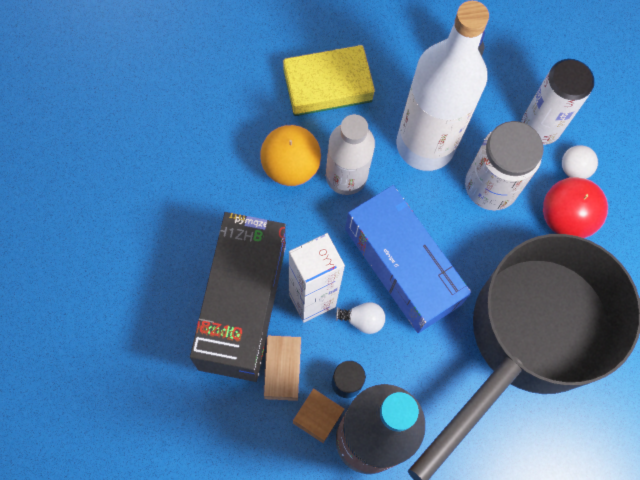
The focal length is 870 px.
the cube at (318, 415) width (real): 1.6 inches
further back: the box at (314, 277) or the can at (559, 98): the can
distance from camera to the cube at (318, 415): 38.1 inches
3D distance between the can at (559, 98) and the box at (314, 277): 14.5 inches
